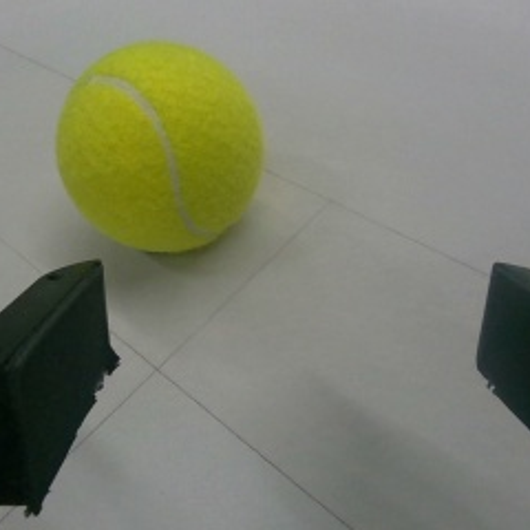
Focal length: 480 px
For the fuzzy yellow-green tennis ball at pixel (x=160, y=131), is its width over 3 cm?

Yes.

